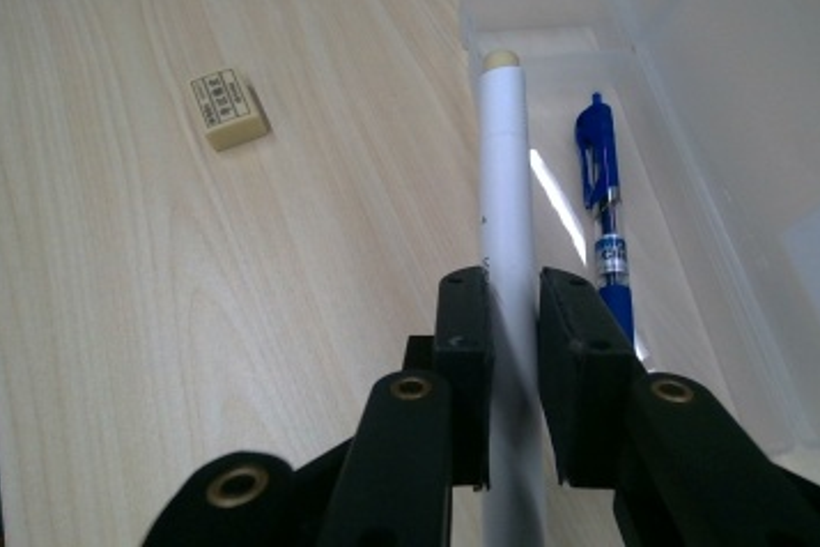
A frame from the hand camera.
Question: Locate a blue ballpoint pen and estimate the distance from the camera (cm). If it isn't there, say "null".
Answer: (600, 189), 19.7 centimeters

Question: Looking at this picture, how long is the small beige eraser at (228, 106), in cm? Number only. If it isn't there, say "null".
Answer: 3.4

